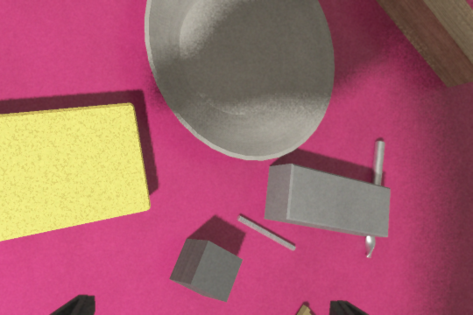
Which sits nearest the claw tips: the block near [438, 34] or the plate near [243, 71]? the plate
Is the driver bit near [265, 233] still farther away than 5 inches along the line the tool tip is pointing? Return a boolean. true
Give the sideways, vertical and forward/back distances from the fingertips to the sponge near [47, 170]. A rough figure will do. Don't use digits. three inches left, then zero inches up, then five inches forward
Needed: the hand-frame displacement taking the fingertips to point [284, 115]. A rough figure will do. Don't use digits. three inches right, then one inch up, then ten inches forward
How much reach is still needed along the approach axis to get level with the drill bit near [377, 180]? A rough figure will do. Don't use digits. eleven inches
